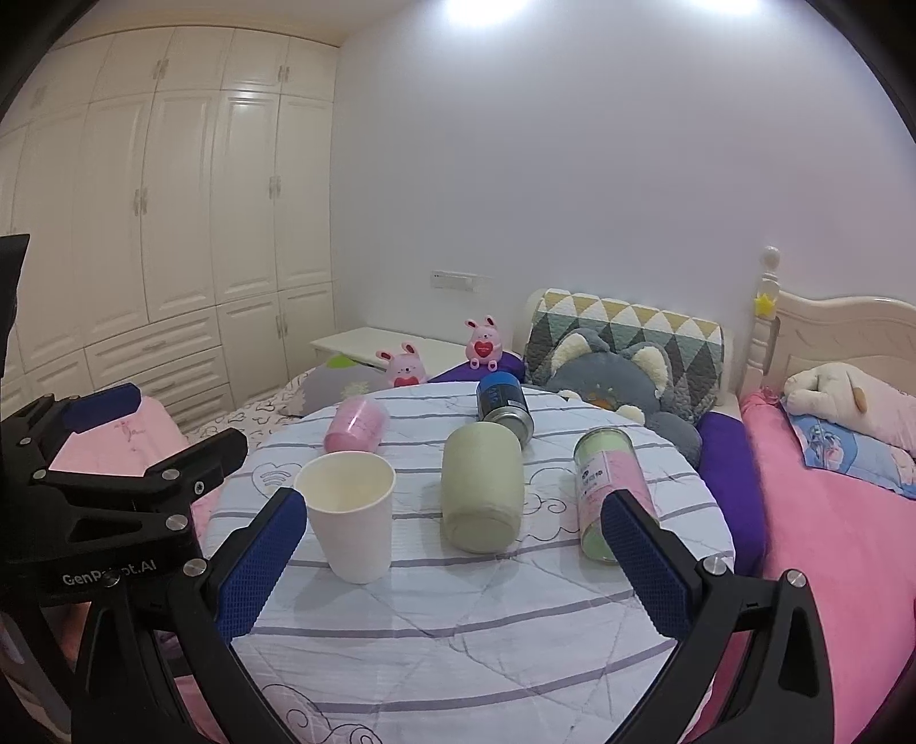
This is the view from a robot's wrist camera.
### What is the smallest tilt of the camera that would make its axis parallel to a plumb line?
About 70°

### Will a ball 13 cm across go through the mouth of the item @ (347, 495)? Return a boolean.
False

